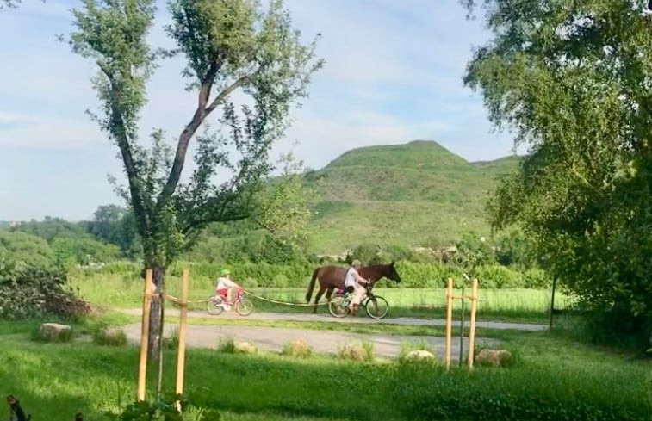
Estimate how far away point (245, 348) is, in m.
14.19
